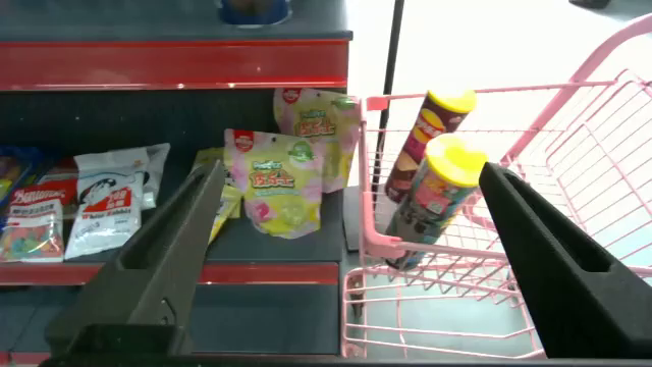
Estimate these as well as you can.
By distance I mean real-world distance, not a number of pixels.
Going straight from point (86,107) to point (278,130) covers 408 mm.
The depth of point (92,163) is 693 mm.
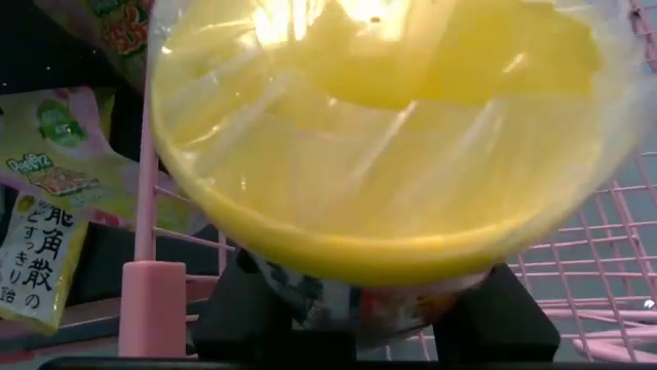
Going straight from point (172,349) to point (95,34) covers 313 mm.
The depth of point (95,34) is 316 mm.
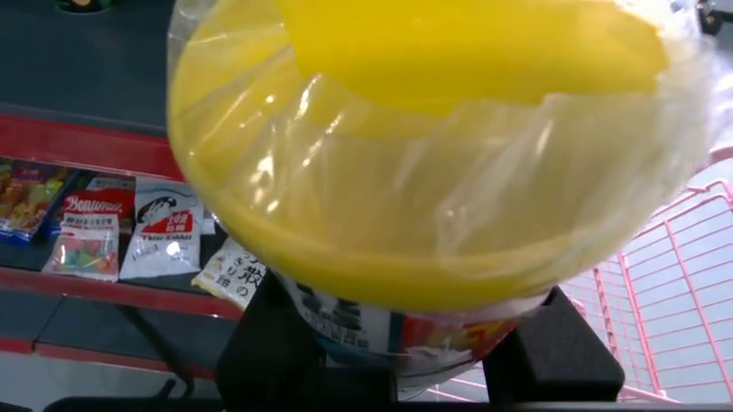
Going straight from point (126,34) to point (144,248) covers 402 mm.
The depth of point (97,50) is 379 mm.
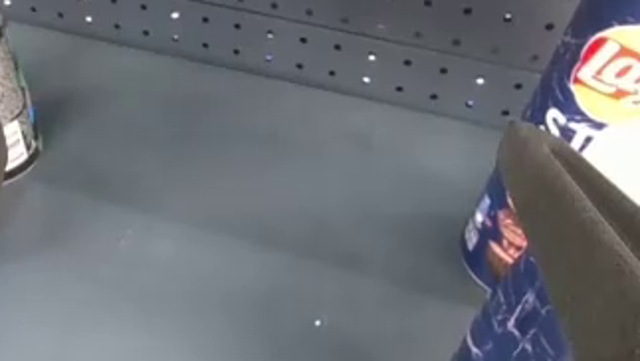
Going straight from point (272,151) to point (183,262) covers 110 mm.
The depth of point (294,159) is 441 mm.
